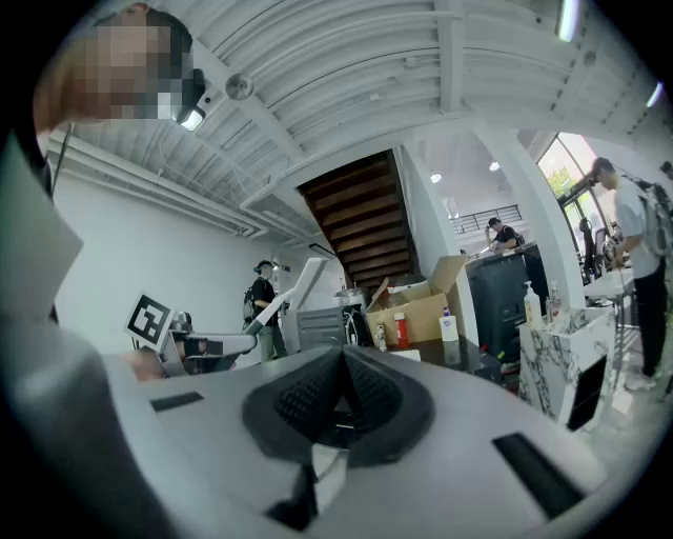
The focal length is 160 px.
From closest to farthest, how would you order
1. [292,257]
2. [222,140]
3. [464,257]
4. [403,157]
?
[464,257] < [222,140] < [403,157] < [292,257]

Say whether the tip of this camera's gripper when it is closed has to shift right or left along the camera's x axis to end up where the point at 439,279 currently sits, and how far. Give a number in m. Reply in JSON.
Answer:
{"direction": "right", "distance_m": 0.766}

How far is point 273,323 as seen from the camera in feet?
6.470

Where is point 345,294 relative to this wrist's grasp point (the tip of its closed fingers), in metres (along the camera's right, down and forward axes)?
(0.073, 0.337, 2.214)

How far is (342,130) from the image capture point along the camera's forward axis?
4.577 ft

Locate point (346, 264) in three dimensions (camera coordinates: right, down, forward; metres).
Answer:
(0.107, -0.061, 3.055)

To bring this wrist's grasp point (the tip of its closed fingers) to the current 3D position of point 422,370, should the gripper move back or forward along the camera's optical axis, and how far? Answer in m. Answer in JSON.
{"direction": "back", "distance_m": 0.039}

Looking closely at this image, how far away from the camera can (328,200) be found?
2138 millimetres

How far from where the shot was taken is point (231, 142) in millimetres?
1238

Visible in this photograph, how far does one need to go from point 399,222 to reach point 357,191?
2.807 ft

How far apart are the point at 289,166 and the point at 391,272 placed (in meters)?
2.468

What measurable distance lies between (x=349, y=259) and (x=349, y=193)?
1.239 m

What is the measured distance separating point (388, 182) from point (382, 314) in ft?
5.545

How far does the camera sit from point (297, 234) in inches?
117.91

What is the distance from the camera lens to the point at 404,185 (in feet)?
7.215

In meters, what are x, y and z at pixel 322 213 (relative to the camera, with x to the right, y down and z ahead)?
(-0.281, -0.824, 2.300)

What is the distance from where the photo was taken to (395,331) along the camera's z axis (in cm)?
96.3

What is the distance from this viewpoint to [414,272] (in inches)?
111.27

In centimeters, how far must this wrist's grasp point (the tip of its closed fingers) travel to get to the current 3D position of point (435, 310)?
98.3

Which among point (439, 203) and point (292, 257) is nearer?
point (439, 203)

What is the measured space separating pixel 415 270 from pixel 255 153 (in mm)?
3083

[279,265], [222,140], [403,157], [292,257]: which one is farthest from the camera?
[292,257]

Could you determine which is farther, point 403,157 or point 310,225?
point 310,225

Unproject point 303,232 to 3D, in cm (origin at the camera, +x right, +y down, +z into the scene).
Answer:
(-72.9, -69.4, 298.0)

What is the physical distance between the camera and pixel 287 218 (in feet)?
9.041

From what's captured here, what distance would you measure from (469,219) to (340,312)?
24.289 ft

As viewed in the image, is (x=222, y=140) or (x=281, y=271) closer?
(x=222, y=140)
